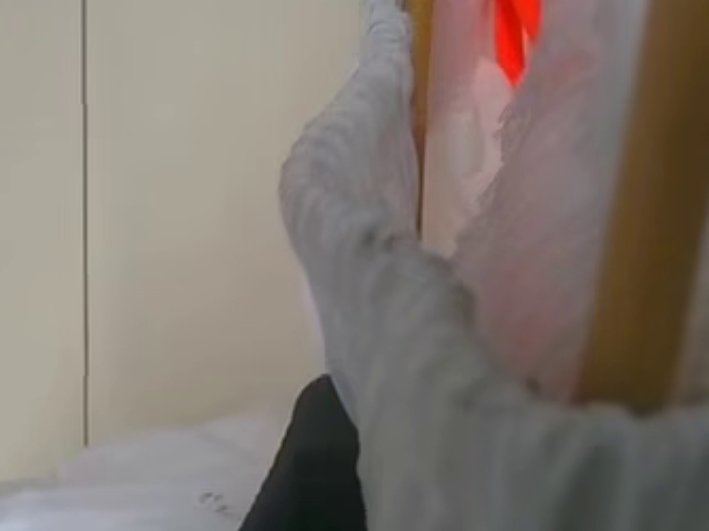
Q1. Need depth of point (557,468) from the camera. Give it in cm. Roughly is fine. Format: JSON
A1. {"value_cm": 6}

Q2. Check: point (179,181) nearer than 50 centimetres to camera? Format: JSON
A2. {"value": true}

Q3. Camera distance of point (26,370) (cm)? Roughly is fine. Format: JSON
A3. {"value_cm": 29}

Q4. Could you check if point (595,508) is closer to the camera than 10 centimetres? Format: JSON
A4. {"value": true}

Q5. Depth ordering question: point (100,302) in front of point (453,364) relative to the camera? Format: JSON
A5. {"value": false}

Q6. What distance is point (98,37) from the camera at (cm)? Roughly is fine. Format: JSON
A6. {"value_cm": 31}

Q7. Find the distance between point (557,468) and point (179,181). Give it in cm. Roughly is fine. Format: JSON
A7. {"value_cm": 23}

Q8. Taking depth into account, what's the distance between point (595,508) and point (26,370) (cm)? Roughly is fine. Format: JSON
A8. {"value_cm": 26}

